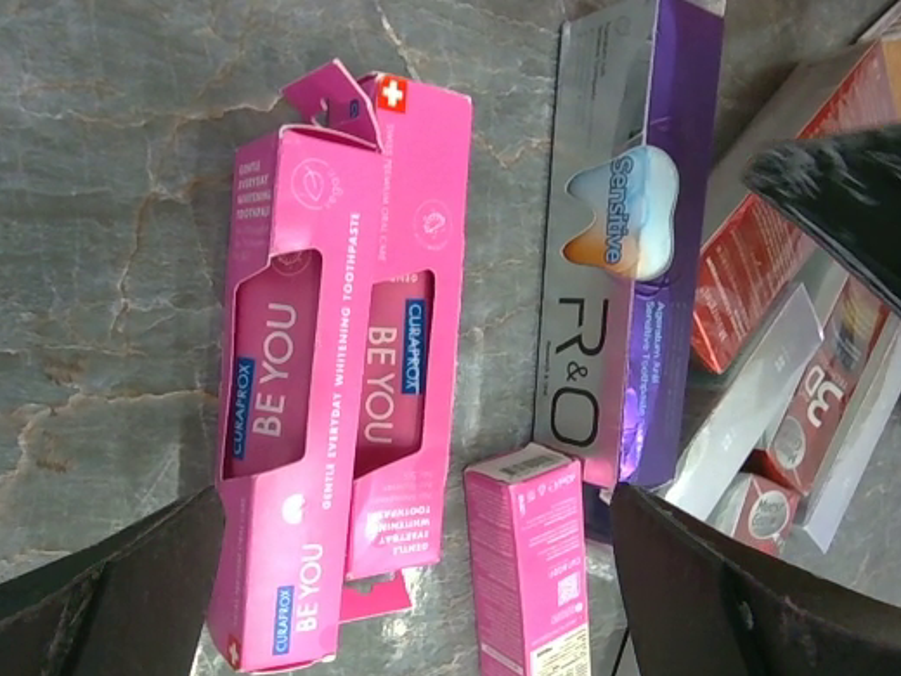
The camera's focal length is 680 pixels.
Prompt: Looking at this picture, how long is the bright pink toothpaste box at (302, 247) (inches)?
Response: ~7.0 in.

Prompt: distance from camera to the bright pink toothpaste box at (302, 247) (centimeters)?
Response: ~18.9 cm.

